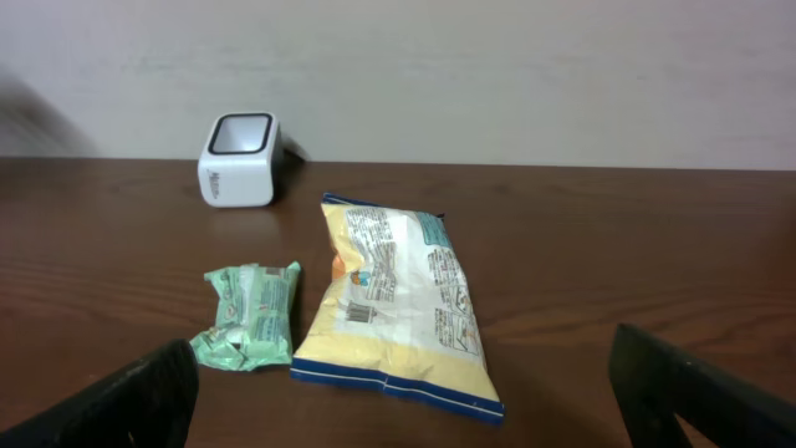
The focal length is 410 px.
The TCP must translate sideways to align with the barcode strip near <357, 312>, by 2.5 cm to the left.
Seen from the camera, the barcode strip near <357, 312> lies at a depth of 26.5 cm.
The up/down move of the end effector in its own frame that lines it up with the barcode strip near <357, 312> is 9.3 cm down.
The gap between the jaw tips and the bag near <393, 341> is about 15.6 cm.
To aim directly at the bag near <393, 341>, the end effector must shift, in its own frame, down.
